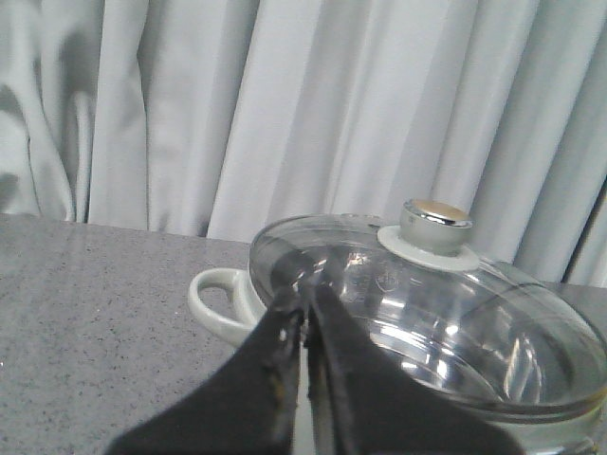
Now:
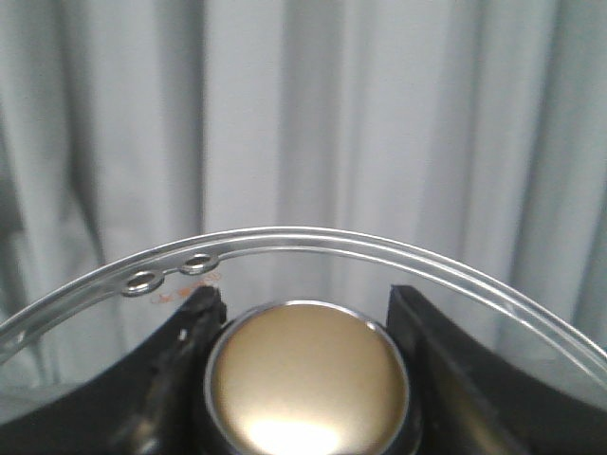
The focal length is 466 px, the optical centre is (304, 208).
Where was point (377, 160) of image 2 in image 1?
[386, 77]
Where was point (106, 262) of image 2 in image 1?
[153, 127]
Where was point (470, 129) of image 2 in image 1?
[463, 68]
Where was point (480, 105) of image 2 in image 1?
[474, 51]
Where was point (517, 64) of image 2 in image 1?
[507, 20]
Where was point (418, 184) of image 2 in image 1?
[416, 102]
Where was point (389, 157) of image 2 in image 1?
[396, 76]
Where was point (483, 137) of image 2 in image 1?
[472, 79]
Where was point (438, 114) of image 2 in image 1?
[440, 44]
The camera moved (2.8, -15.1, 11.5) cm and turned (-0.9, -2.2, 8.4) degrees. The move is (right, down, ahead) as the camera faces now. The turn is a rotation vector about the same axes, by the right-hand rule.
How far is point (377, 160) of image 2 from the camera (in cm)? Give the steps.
Match in image 1: (386, 77)
Lens distortion: small
With the camera's turn undone = (386, 77) rotated by (0.9, 2.2, -8.4) degrees = (384, 56)
Disparity in y = 56 − 160 = -104 px
Pixels from centre = 56 − 208 = -152 px
Depth = (focal length × move down − pixels from centre × move ahead) / disparity = (466 × (-15.1) − (-152) × 11.5) / (-104) = (-7036.6 − (-1748)) / (-104) = -5288.6 / (-104) = 50.9 cm
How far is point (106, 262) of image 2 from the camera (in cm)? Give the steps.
Match in image 1: (153, 127)
Lens distortion: small
With the camera's turn undone = (153, 127) rotated by (0.9, 2.2, -8.4) degrees = (162, 142)
Disparity in y = 142 − 262 = -120 px
Pixels from centre = 142 − 208 = -66 px
Depth = (focal length × move down − pixels from centre × move ahead) / disparity = (466 × (-15.1) − (-66) × 11.5) / (-120) = (-7036.6 − (-759)) / (-120) = -6277.6 / (-120) = 52.3 cm
